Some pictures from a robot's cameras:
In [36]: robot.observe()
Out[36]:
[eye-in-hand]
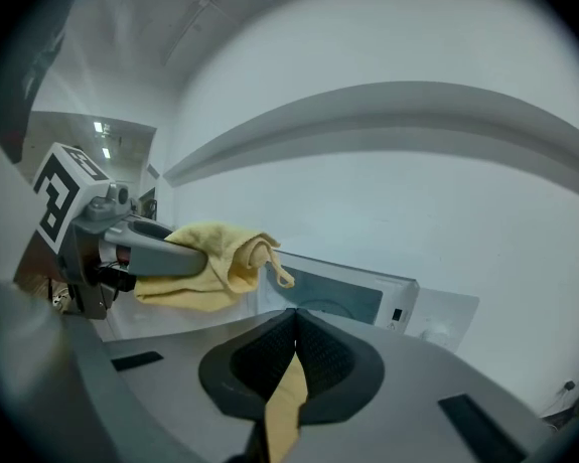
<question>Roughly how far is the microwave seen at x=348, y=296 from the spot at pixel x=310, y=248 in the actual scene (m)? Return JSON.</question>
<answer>{"answer_m": 0.240}</answer>
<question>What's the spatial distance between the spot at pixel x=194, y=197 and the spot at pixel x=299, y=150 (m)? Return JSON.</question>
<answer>{"answer_m": 1.087}</answer>
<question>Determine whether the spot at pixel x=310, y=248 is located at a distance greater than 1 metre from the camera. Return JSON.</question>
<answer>{"answer": false}</answer>
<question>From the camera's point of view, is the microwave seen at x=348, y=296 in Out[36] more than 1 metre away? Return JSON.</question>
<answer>{"answer": false}</answer>
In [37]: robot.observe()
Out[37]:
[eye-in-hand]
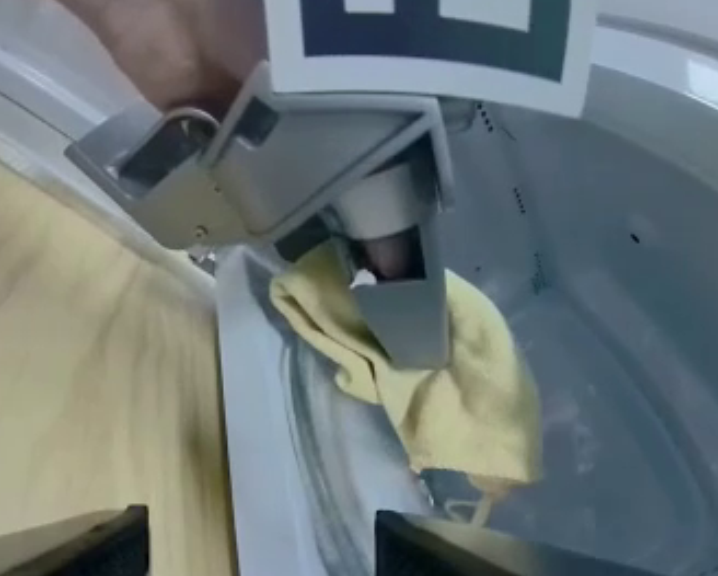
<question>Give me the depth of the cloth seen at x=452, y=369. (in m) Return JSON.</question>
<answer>{"answer_m": 0.167}</answer>
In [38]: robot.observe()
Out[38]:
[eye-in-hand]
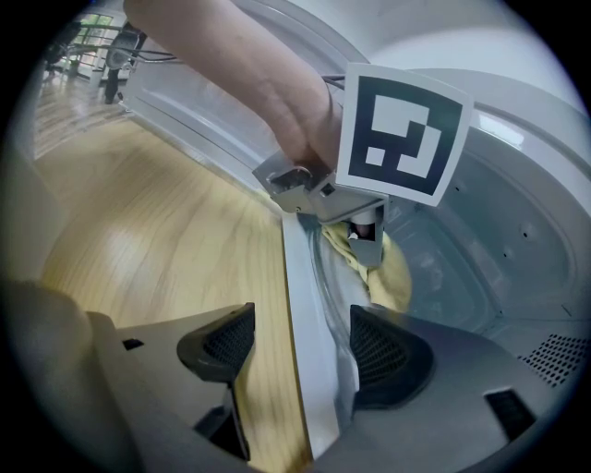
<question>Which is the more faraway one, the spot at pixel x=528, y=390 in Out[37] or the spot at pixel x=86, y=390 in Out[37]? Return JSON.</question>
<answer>{"answer": "spot at pixel x=528, y=390 in Out[37]"}</answer>
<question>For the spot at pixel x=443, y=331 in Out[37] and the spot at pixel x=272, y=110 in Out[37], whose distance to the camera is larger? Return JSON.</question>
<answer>{"answer": "spot at pixel x=443, y=331 in Out[37]"}</answer>
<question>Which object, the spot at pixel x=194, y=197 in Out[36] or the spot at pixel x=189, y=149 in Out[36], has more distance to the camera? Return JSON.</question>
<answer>{"answer": "spot at pixel x=194, y=197 in Out[36]"}</answer>
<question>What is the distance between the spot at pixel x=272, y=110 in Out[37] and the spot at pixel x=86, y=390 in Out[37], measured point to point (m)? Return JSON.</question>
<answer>{"answer_m": 0.120}</answer>
